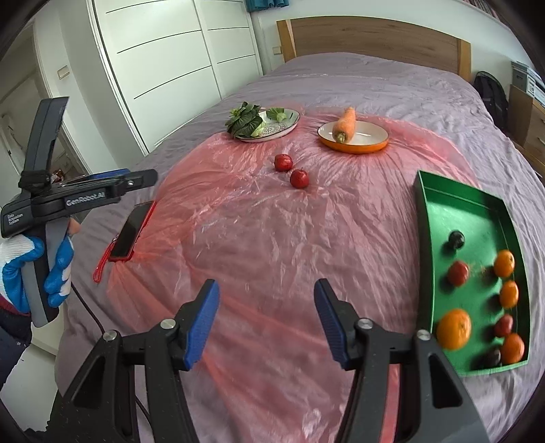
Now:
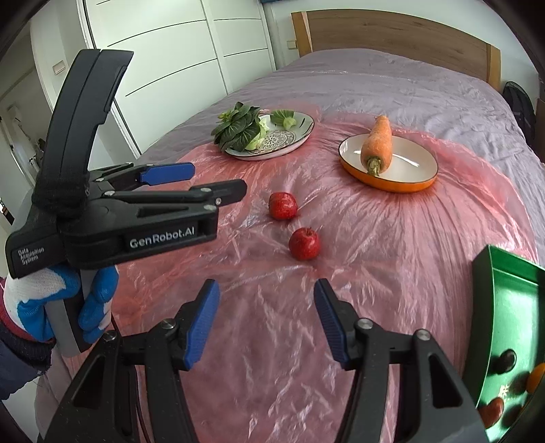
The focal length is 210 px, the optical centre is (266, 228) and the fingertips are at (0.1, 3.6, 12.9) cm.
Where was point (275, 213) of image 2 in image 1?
[279, 165]
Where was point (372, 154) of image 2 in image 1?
[339, 130]
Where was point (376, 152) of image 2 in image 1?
[341, 129]
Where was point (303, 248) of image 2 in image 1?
[298, 178]
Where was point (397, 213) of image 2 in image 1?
[356, 161]
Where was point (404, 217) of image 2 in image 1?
[360, 163]
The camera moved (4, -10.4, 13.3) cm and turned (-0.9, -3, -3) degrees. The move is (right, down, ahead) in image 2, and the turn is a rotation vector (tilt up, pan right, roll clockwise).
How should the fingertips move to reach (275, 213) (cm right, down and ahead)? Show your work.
Same point in image 1: (279, 165)
Lens distortion: small
Corrected for the turn = (279, 165) rotated by (0.9, 3, 3) degrees = (294, 162)
Parallax in y = 162 - 213 = -51 px
Pixels from centre = 162 - 228 = -66 px
Depth = (focal length * move down - pixels from centre * move ahead) / parallax = (210 * (-10.4) - (-66) * 13.3) / (-51) = (-2184 - (-877.8)) / (-51) = -1306.2 / (-51) = 25.6 cm
Right of the camera = (x - centre x) * depth / focal length = (275 - 266) * 25.6 / 210 = 1.1 cm
Down from the camera = (y - centre y) * depth / focal length = (213 - 228) * 25.6 / 210 = -1.8 cm
From the fingertips = (right, down, depth) - fingertips = (1.1, -1.8, 25.6) - (0.1, 3.6, 12.9) = (1.0, -5.4, 12.7) cm
Is that point where the fingertips would close? no
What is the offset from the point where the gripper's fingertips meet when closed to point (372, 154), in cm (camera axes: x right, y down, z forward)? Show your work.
Same point in image 1: (339, 130)
Lens distortion: too large to triangulate
Estimated depth ~ 25.1 cm
Right of the camera ~ 14.8 cm
Down from the camera ~ -10.2 cm
From the fingertips = (right, down, depth) - fingertips = (14.8, -10.2, 25.1) - (0.1, 3.6, 12.9) = (14.7, -13.8, 12.2) cm
Is that point where the fingertips would close? no
